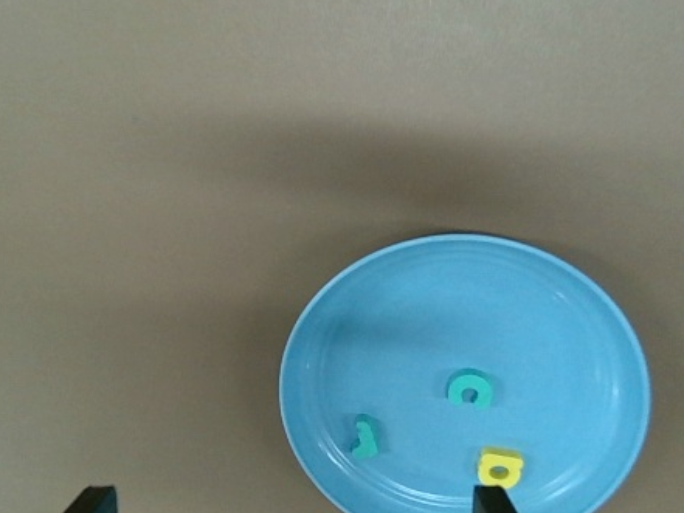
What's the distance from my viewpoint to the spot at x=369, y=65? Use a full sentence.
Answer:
Along the camera's viewing axis, the spot at x=369, y=65 is 12 inches out.
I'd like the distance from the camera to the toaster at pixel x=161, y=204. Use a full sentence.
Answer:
I can't see the toaster here.
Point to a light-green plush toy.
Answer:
This image doesn't seem to have a light-green plush toy in it.
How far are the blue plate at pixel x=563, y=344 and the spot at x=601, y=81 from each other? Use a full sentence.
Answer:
The distance from the blue plate at pixel x=563, y=344 to the spot at x=601, y=81 is 5 inches.
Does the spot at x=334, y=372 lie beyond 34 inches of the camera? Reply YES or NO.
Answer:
NO.
